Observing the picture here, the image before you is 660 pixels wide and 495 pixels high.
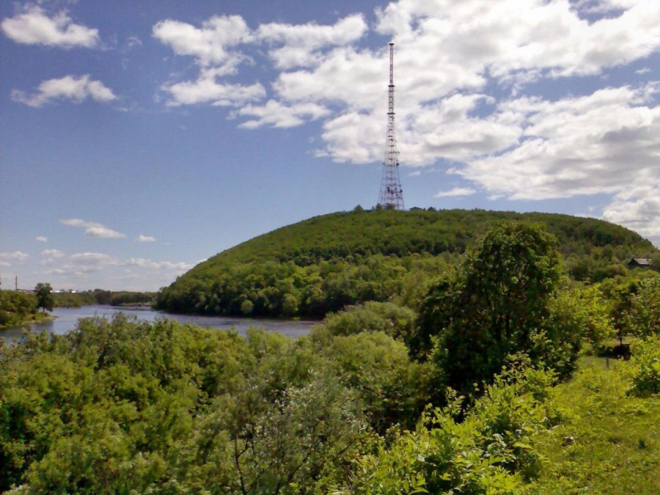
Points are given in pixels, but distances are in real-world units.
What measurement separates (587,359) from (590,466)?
20431 mm

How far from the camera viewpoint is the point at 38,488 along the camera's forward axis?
12930mm

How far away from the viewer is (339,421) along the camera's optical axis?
11750mm

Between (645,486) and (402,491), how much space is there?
4359 millimetres

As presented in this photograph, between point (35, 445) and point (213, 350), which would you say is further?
point (213, 350)

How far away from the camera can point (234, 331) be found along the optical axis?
2867 cm

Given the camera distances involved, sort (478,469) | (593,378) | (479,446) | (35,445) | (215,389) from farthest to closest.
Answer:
(215,389)
(35,445)
(593,378)
(479,446)
(478,469)

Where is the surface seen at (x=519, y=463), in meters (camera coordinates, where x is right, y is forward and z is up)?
(3.05, 8.09, -3.47)

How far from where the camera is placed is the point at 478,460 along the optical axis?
630 centimetres

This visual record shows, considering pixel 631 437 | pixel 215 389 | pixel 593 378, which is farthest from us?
pixel 215 389

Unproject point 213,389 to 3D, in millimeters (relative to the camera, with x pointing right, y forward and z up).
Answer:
(-5612, 24141, -6826)

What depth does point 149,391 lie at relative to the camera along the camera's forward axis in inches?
784

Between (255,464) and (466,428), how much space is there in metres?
6.09

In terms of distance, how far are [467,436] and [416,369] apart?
42.9ft

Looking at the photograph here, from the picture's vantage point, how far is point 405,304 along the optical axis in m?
54.9

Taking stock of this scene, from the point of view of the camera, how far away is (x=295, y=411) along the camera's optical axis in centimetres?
1146

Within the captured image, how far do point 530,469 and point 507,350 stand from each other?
31.8 feet

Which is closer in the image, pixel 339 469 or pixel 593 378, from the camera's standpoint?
pixel 339 469

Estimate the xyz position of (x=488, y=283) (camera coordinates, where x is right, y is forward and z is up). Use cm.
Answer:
(574, 1819, -130)

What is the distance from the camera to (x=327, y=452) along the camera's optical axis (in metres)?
11.2

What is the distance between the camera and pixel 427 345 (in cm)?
2022

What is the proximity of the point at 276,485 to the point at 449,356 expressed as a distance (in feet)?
31.4

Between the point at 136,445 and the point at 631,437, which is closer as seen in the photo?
the point at 631,437
